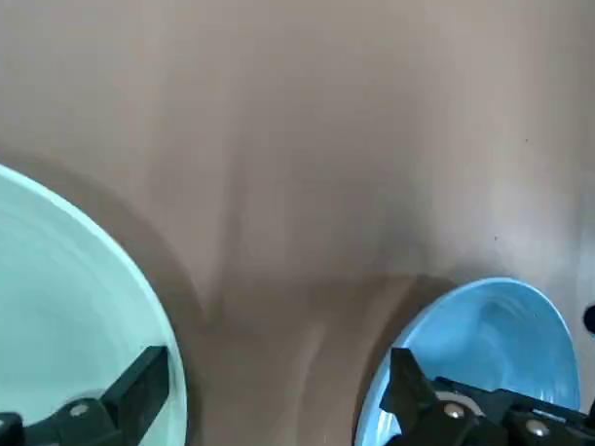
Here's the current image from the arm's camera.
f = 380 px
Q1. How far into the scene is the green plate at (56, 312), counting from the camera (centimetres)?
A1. The camera sees the green plate at (56, 312) at a depth of 13.8 cm.

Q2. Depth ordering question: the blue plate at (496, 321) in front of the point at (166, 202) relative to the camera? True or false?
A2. false

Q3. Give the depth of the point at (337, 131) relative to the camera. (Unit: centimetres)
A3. In this image, the depth of the point at (337, 131) is roughly 19.9 cm.

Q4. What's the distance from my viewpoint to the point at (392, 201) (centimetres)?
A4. The camera's distance to the point at (392, 201) comes out to 21.6 cm.

